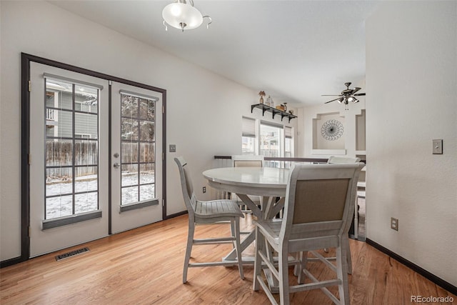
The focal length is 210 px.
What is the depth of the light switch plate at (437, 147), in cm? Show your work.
Opposite edges: (437, 139), (437, 154)
True size ≈ 11.9 cm
Size in pixels = 154 - 139 = 15 px
Depth = focal length × true size / size in pixels = 210 × 11.9 / 15 = 166.6 cm
